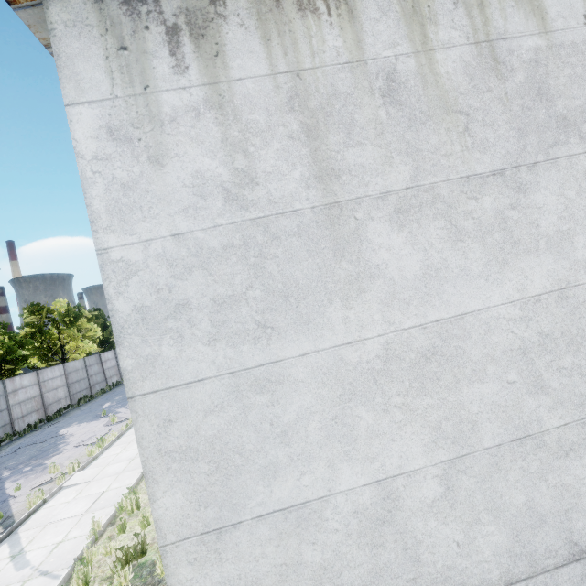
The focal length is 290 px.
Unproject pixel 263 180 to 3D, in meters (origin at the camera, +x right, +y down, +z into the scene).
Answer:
(-0.29, -1.09, 2.84)

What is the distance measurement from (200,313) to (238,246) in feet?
2.37

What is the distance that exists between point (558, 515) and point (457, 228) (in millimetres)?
3052

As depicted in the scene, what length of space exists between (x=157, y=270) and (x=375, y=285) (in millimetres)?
2078

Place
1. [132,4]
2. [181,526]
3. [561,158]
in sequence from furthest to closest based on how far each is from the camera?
[561,158] → [132,4] → [181,526]

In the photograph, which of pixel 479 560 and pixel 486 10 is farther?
pixel 486 10

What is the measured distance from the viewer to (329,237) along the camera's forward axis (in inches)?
113

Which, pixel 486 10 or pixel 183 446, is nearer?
pixel 183 446

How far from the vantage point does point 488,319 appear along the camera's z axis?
2979 mm

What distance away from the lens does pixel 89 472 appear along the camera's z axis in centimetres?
1072

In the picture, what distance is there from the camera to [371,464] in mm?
2797

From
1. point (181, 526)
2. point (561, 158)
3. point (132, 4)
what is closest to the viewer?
point (181, 526)

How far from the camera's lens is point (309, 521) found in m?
2.72

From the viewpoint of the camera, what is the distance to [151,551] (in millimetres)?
6184

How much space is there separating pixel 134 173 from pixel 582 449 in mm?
5219

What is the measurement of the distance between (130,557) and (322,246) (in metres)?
7.52

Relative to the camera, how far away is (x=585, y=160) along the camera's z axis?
3172mm

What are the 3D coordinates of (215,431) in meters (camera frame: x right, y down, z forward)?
(-0.71, 1.27, 2.68)

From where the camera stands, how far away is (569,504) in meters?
2.96

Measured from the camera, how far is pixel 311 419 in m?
2.77

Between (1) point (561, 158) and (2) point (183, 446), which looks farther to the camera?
(1) point (561, 158)

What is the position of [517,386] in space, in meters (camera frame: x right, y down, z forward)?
(2.28, 0.95, 2.97)

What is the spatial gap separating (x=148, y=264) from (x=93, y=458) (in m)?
13.4
